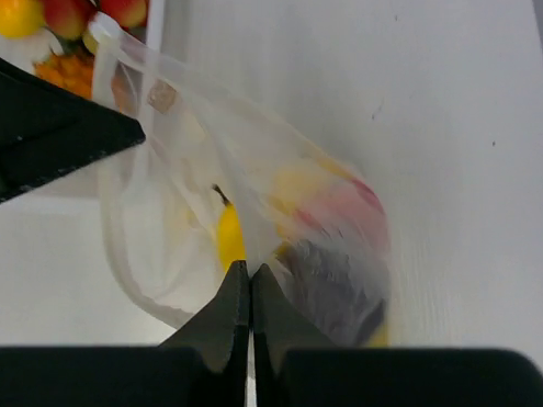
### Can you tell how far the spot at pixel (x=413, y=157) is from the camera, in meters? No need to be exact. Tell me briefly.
About 0.46 m.

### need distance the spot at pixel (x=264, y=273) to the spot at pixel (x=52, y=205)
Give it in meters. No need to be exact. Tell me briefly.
Estimated: 0.37 m.

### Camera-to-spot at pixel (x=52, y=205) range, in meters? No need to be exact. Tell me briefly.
Depth: 0.42 m.

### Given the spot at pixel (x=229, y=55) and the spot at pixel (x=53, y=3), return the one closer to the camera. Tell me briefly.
The closer one is the spot at pixel (x=53, y=3).

